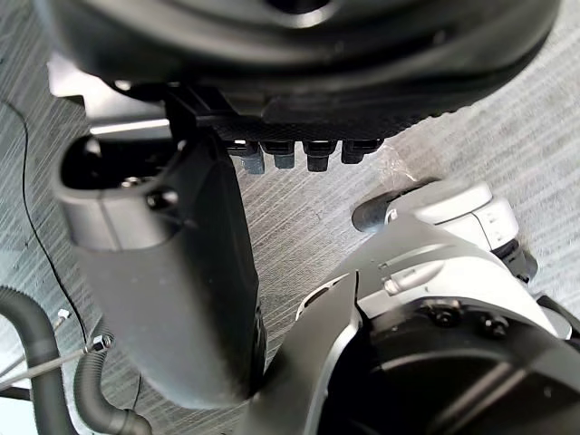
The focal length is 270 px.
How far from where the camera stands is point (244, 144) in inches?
4.68

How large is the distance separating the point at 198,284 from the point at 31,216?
1283 mm

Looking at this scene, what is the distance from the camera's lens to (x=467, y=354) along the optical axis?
77 mm

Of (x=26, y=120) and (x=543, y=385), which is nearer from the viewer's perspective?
(x=543, y=385)

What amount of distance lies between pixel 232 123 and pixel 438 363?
90mm

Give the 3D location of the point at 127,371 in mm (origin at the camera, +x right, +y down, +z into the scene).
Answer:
(-576, 515, 928)

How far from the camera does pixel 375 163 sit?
22.70 inches

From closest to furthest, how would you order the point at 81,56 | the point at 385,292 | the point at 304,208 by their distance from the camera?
the point at 81,56
the point at 385,292
the point at 304,208

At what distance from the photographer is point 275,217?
0.670m

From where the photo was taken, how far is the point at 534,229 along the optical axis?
0.536 m

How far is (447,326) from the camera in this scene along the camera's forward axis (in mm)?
87

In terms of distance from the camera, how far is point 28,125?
2.883 feet

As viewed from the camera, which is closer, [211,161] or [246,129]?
[211,161]

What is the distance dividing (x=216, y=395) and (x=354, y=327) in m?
0.042

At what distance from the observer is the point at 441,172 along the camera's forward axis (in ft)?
1.806

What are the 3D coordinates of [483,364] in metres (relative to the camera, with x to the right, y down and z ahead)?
(0.051, 0.040, 0.074)

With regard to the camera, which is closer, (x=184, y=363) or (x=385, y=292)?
(x=184, y=363)

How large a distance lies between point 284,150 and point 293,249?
1.816 ft

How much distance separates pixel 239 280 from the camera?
0.220 feet

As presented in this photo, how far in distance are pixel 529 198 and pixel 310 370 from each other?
64.5 cm

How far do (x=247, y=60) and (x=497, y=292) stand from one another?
12.8cm

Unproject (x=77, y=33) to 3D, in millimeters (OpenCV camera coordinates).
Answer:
(-32, -28, 40)

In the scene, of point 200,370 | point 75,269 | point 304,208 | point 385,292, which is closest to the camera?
point 200,370
